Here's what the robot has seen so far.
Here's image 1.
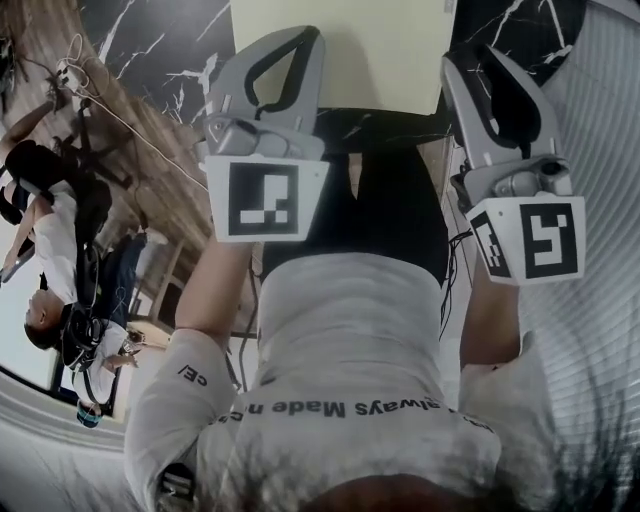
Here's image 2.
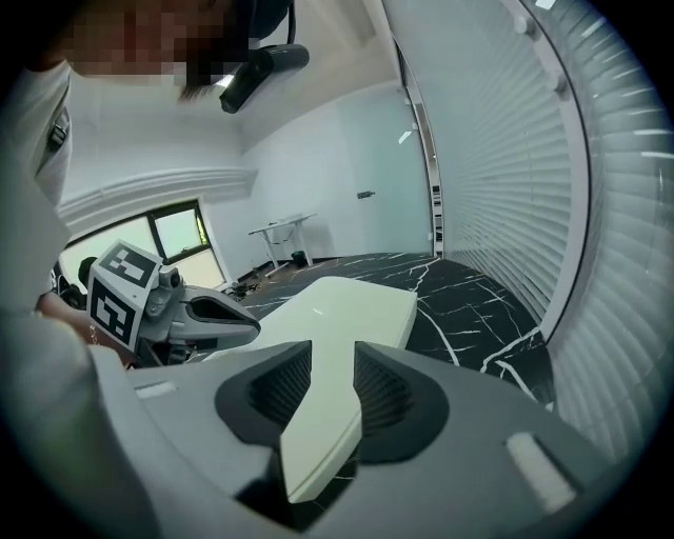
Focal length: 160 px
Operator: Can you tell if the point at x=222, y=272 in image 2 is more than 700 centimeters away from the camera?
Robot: Nope
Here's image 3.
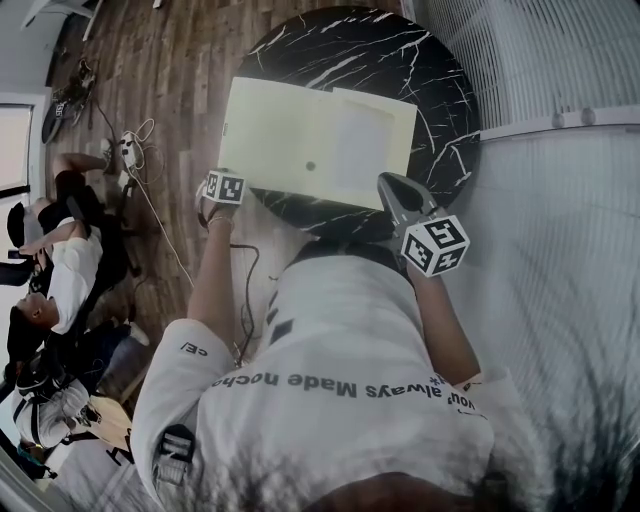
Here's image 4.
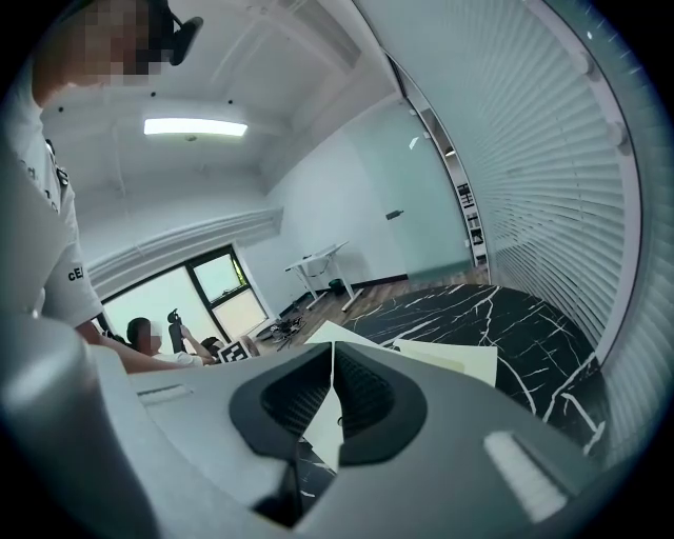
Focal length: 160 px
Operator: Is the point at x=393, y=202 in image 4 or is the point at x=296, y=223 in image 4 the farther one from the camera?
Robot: The point at x=296, y=223 in image 4
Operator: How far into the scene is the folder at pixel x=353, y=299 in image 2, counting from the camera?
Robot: ~31 centimeters
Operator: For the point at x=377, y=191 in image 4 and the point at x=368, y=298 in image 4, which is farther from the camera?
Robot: The point at x=368, y=298 in image 4
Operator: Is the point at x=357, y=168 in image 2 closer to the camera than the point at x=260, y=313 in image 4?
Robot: Yep
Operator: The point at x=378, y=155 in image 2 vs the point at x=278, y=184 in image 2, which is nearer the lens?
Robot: The point at x=378, y=155 in image 2
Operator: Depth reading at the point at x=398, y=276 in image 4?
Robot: ~238 centimeters
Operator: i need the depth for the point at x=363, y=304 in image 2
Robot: ~29 centimeters
